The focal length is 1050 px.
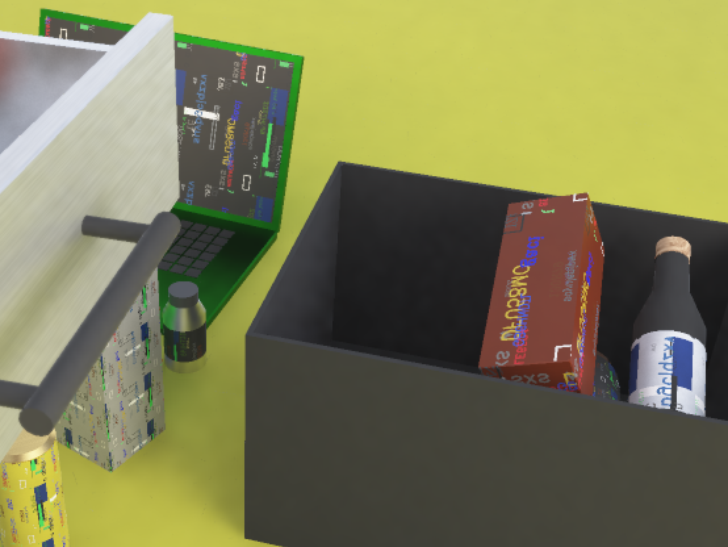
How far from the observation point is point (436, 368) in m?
0.78

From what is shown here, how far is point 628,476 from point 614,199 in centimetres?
75.0

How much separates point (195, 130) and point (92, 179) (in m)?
0.93

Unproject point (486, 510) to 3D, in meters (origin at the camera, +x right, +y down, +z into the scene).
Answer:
(0.097, 0.188, 0.836)

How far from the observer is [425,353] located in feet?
3.73

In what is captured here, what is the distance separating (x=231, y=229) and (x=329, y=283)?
27.9cm

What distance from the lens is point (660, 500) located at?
0.79 meters

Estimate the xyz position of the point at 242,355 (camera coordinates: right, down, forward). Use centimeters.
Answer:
(-13.0, 8.8, 112.7)

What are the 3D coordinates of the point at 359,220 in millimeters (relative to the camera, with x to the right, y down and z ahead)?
(-5, -54, 1067)

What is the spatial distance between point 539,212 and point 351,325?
0.30 metres

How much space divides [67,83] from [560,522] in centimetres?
52.6

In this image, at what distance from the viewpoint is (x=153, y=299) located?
3.053 ft

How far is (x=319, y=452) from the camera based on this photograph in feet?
2.76

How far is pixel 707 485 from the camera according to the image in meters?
0.78

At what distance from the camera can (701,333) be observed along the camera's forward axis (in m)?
0.87

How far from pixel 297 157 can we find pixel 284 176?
8.75 inches

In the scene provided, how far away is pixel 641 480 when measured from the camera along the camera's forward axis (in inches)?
30.94

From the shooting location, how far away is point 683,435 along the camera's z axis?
756 millimetres
